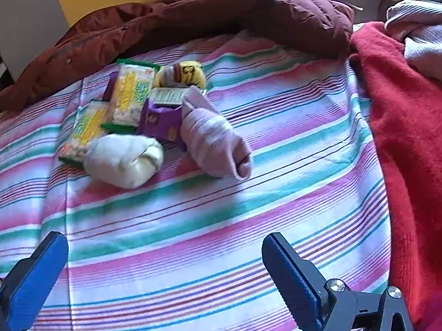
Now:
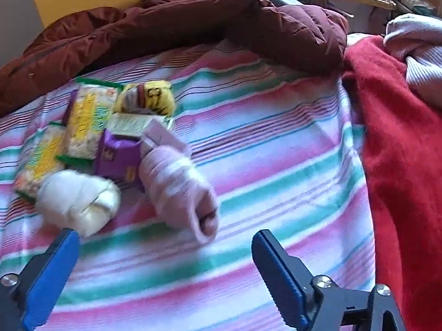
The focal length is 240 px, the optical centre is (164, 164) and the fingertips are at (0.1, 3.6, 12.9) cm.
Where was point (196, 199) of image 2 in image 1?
[233, 144]
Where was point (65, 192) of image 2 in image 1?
[115, 148]
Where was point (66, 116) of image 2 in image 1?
[108, 92]
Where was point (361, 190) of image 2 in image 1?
[369, 147]
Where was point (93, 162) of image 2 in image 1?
[136, 128]
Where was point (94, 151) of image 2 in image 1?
[137, 119]
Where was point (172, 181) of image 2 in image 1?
[211, 132]
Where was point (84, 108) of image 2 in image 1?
[127, 83]
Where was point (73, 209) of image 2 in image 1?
[123, 160]
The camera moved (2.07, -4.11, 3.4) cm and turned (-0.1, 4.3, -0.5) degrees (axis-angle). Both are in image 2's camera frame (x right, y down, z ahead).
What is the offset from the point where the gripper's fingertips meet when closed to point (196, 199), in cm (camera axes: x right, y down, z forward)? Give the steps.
Same point in image 1: (233, 144)
Lens distortion: small
Corrected for the turn = (233, 144) rotated by (0.1, -4.3, 0.5) degrees = (214, 144)
Disparity in y = 144 - 199 = -55 px
Pixels from centre = 144 - 164 = -20 px
Depth = (focal length · move down - pixels from centre · move ahead) / disparity = (240 · (-4.11) - (-20) · 3.4) / (-55) = (-986.4 - (-68)) / (-55) = -918.4 / (-55) = 16.7 cm
Right of the camera = (x - centre x) · depth / focal length = (196 - 164) · 16.7 / 240 = 2.2 cm
Down from the camera = (y - centre y) · depth / focal length = (199 - 164) · 16.7 / 240 = 2.4 cm
Offset = (right, down, depth) - fingertips = (2.2, 2.4, 16.7) - (0.1, 3.6, 12.9) = (2.1, -1.2, 3.8) cm
Between the fingers? no
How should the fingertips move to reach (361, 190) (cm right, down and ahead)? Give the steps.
Same point in image 1: (369, 147)
Lens distortion: too large to triangulate
Depth ≈ 15.9 cm
Right of the camera ≈ 17.5 cm
Down from the camera ≈ 2.4 cm
Offset = (right, down, depth) - fingertips = (17.5, 2.4, 15.9) - (0.1, 3.6, 12.9) = (17.4, -1.2, 3.0) cm
Between the fingers? no
